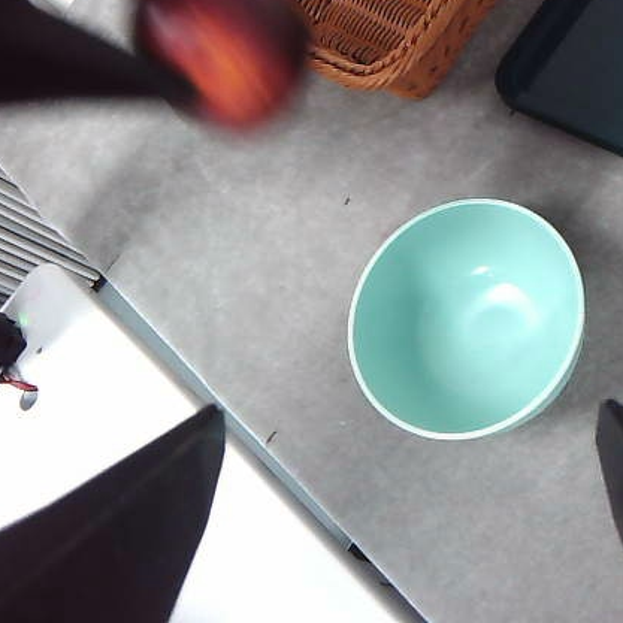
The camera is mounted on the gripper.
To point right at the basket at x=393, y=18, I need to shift 12 millimeters left and 60 millimeters up.
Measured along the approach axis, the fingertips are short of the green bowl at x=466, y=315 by 232 millimeters.
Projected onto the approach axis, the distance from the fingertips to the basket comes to 410 millimeters.
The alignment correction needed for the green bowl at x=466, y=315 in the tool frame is 31 millimeters right and 90 millimeters down.
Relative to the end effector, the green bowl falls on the right.
